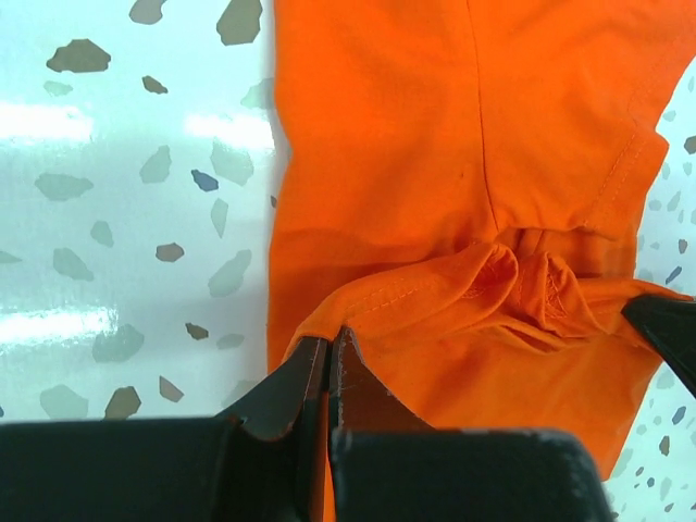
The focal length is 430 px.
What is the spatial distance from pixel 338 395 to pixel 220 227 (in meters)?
0.11

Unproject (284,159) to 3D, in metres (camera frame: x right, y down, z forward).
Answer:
(-0.029, -0.044, 0.176)

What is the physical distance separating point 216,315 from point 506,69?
16.7 cm

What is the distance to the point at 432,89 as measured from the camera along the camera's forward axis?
0.573 ft

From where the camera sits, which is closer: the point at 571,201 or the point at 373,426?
the point at 373,426

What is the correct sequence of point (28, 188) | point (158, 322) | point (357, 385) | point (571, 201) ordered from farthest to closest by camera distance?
point (571, 201)
point (158, 322)
point (28, 188)
point (357, 385)

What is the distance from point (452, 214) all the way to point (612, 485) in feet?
0.86

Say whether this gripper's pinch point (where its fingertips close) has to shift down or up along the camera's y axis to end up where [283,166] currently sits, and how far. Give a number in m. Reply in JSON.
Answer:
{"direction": "up", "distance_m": 0.065}

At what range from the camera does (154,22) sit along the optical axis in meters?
0.15

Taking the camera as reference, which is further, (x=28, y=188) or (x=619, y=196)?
(x=619, y=196)

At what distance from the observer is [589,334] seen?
0.21 metres

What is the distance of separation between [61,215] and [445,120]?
0.15 metres

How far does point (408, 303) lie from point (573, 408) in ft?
0.43

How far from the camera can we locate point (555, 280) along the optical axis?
20.0 centimetres

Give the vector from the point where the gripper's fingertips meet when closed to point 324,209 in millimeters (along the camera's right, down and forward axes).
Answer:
(-4, -47, 28)

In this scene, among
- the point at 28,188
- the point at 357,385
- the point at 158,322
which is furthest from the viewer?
the point at 158,322

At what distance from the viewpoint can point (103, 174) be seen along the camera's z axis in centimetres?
15.4

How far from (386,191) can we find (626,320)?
140 mm

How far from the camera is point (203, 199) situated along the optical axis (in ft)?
0.55

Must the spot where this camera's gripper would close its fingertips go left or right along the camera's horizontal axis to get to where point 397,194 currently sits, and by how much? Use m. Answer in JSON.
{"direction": "right", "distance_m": 0.026}

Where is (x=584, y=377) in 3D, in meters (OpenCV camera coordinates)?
(0.121, 0.060, 0.222)

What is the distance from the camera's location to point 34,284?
0.15 m

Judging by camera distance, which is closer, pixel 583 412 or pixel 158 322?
pixel 158 322

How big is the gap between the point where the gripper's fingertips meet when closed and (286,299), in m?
0.04

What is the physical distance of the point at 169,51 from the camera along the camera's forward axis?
0.15 m

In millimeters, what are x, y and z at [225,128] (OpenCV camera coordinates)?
(-51, -53, 166)

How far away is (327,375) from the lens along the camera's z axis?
10.0 cm
